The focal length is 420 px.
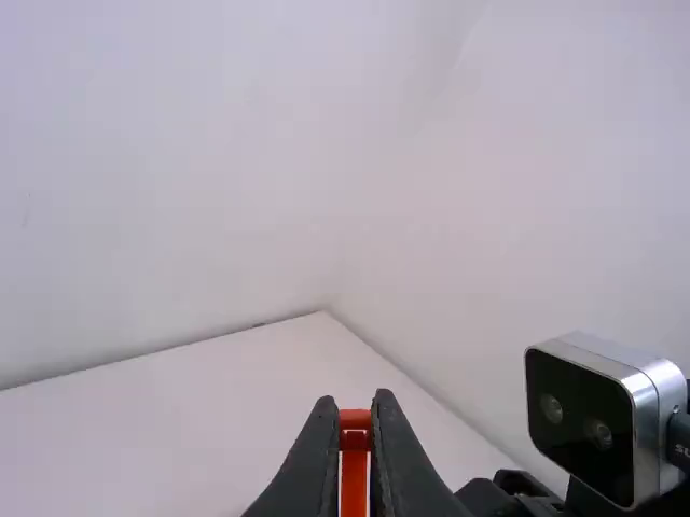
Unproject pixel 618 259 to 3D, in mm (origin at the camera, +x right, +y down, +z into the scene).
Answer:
(475, -6, 752)

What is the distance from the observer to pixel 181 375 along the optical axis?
61.0 centimetres

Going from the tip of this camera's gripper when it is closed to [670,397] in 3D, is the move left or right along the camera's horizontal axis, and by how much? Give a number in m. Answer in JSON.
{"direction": "right", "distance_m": 0.090}

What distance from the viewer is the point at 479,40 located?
2.818 feet

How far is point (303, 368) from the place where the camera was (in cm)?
78.0

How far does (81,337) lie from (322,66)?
1.612 ft

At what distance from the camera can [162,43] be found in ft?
1.363

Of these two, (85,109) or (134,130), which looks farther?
(134,130)

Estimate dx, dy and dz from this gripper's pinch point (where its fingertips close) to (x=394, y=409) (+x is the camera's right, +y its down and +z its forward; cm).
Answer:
(0.7, -0.6, -1.3)

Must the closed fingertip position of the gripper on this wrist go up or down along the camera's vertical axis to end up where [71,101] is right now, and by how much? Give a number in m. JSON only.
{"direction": "up", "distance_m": 0.182}

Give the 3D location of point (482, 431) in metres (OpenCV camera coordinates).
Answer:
(0.268, 0.354, 0.876)

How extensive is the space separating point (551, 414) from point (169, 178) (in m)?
0.488

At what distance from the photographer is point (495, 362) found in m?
0.861

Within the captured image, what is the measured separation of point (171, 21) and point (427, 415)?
0.773 m

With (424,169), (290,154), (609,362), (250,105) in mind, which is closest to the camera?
(609,362)

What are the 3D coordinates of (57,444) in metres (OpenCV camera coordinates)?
(-0.309, 0.189, 0.434)

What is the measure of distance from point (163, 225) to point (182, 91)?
0.557 feet

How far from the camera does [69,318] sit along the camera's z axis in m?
0.497

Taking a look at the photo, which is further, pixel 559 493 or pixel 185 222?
pixel 559 493

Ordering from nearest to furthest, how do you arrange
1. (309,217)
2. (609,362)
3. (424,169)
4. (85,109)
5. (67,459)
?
(609,362)
(85,109)
(67,459)
(309,217)
(424,169)

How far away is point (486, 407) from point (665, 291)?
0.394 metres

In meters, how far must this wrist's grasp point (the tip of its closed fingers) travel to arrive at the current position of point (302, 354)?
0.747

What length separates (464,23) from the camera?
855 millimetres

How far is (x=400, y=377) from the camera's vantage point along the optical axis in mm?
937

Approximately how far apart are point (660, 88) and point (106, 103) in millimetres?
838

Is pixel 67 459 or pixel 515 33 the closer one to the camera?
pixel 67 459

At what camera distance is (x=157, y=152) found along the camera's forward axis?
1.565 feet
